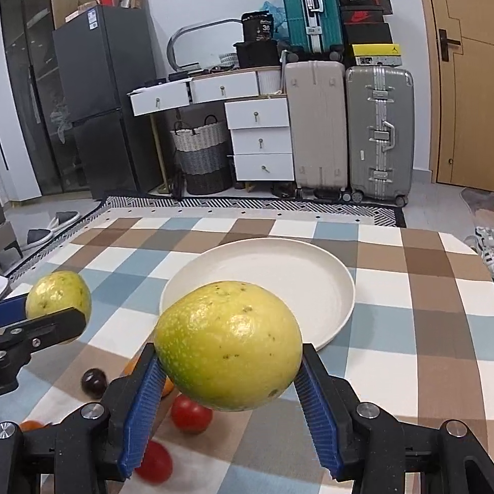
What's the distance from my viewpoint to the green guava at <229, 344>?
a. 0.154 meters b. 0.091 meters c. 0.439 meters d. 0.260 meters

b.

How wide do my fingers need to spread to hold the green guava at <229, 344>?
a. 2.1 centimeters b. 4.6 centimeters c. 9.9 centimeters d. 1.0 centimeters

b.

